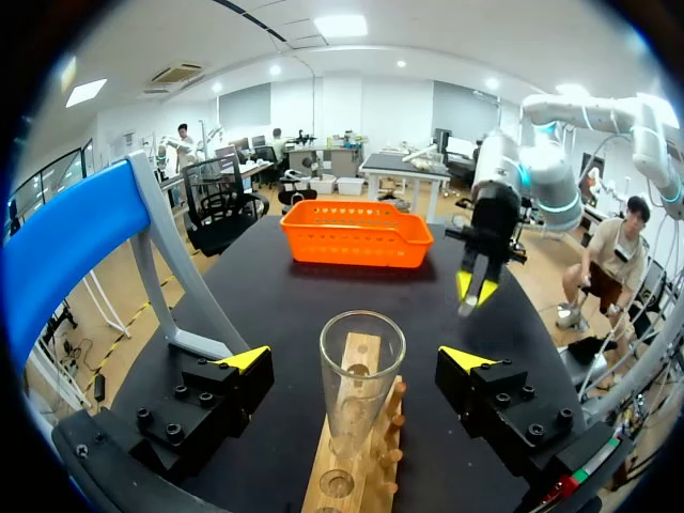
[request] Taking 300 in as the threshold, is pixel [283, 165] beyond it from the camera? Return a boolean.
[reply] False
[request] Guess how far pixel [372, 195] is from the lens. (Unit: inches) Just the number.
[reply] 68.8
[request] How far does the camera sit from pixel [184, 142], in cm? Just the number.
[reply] 170.2
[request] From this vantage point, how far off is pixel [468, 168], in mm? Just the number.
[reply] 3857
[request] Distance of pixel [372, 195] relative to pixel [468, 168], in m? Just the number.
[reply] 3.365
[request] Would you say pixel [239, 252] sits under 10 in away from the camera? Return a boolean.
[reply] False
